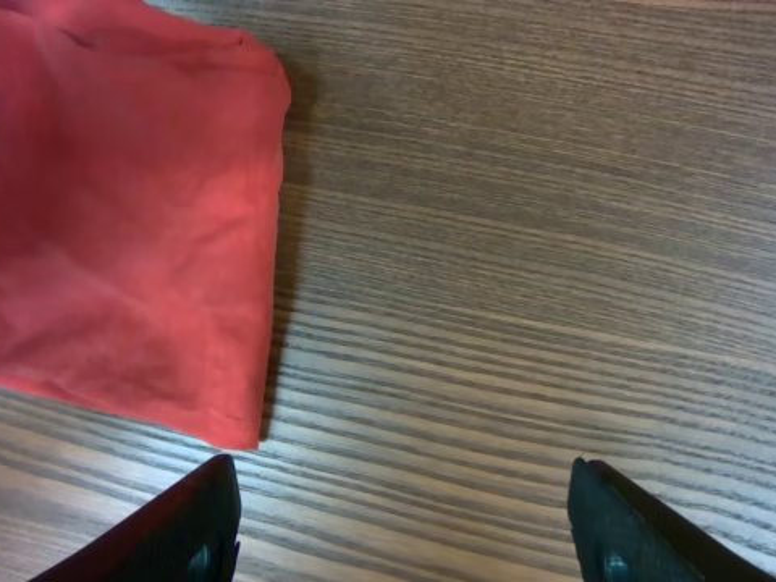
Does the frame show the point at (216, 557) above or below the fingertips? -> The point at (216, 557) appears below the fingertips in the frame.
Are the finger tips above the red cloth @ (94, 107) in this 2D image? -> No.
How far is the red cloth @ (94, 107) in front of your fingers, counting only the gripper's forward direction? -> The red cloth @ (94, 107) lies ahead of the gripper tips, along the gripper axis, by 0.145 metres.
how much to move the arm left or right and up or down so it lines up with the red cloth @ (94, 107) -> To face the red cloth @ (94, 107) head-on, the hand should translate 0.128 metres to the left and 0.051 metres up.
